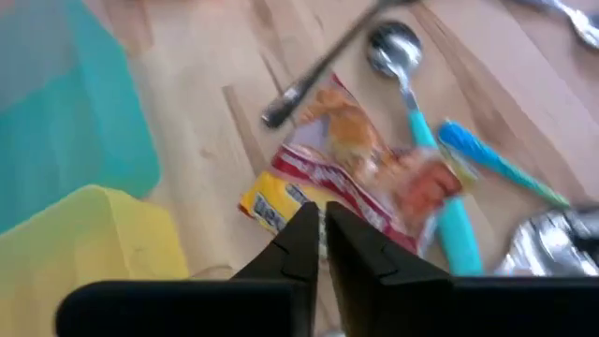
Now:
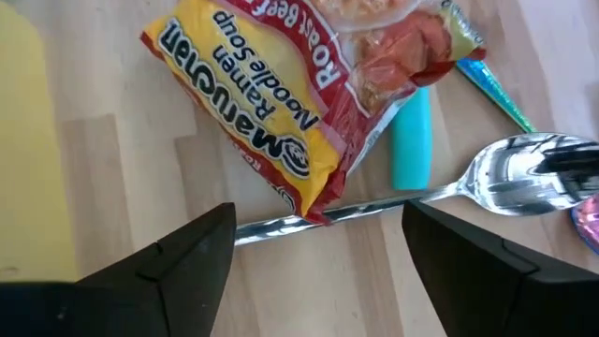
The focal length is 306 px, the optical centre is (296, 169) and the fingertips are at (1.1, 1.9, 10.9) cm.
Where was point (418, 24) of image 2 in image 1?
[431, 174]
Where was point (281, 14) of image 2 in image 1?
[332, 178]
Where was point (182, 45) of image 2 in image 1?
[269, 212]
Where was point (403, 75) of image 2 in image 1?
[431, 203]
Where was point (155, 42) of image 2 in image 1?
[249, 211]
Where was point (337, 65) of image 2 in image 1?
[380, 214]
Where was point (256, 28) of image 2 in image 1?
[317, 189]
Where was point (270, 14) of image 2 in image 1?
[324, 178]
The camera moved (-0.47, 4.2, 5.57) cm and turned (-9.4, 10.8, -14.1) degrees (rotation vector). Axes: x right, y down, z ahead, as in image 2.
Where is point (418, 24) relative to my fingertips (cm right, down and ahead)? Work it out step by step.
In image 1: (431, 174)
Lens distortion: small
With the camera's turn undone = (431, 174) rotated by (9.4, -10.8, 14.1) degrees = (368, 149)
Shift in y = 149 - 24 = 125 px
Pixels from centre = 149 - 169 = -20 px
Depth = (focal length × move down - pixels from centre × move ahead) / shift = (306 × 4.2 - (-20) × 5.57) / 125 = (1285.2 - (-111.4)) / 125 = 1396.6 / 125 = 11.2 cm
Right of the camera = (x - centre x) × depth / focal length = (418 - 296) × 11.2 / 306 = 4.5 cm
Down from the camera = (y - centre y) × depth / focal length = (24 - 169) × 11.2 / 306 = -5.3 cm
Offset = (right, down, depth) - fingertips = (4.5, -5.3, 11.2) - (1.1, 1.9, 10.9) = (3.4, -7.2, 0.3) cm
Is that point where the fingertips would close? no
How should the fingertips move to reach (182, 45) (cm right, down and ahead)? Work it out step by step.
In image 1: (269, 212)
Lens distortion: small
With the camera's turn undone = (269, 212) rotated by (9.4, -10.8, 14.1) degrees = (206, 147)
Shift in y = 147 - 45 = 102 px
Pixels from centre = 147 - 169 = -22 px
Depth = (focal length × move down - pixels from centre × move ahead) / shift = (306 × 4.2 - (-22) × 5.57) / 102 = (1285.2 - (-122.54)) / 102 = 1407.74 / 102 = 13.8 cm
Right of the camera = (x - centre x) × depth / focal length = (182 - 296) × 13.8 / 306 = -5.1 cm
Down from the camera = (y - centre y) × depth / focal length = (45 - 169) × 13.8 / 306 = -5.6 cm
Offset = (right, down, depth) - fingertips = (-5.1, -5.6, 13.8) - (1.1, 1.9, 10.9) = (-6.2, -7.5, 2.9) cm
Is that point where the fingertips would close? no
